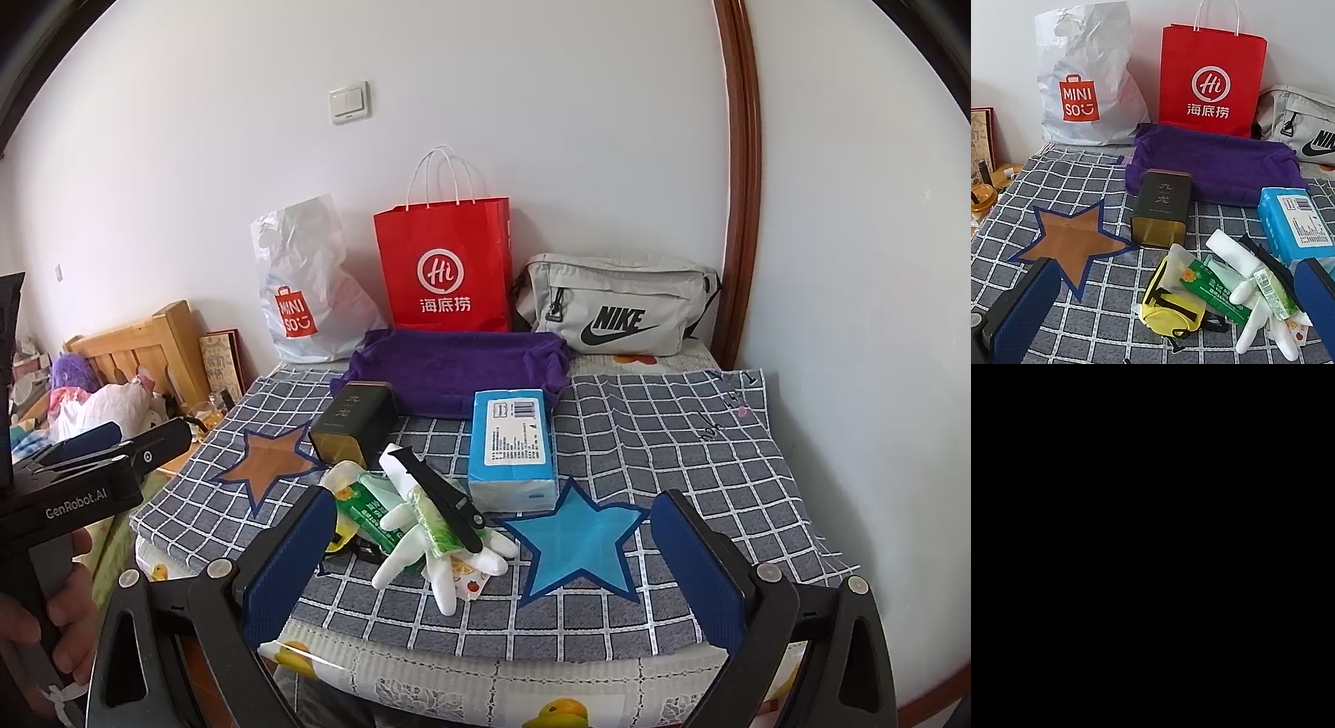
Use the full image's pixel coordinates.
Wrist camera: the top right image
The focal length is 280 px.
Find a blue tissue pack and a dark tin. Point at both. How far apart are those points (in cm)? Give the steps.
Blue tissue pack: at (1297, 224), depth ~ 40.0 cm
Dark tin: at (1163, 206), depth ~ 40.2 cm
Offset across the image ~ 20.7 cm
Depth offset = 40.2 - 40.0 = 0.2 cm
Straight-line distance = sqrt(offset across the image**2 + depth offset**2) = sqrt(20.7**2 + 0.2**2) = 20.7 cm
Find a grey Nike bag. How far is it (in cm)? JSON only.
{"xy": [1319, 126], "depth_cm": 62.3}
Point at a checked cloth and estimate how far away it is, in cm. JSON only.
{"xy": [1101, 301], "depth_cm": 32.8}
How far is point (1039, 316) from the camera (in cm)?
8.4
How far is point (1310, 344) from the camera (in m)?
0.294
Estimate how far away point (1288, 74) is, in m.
0.692
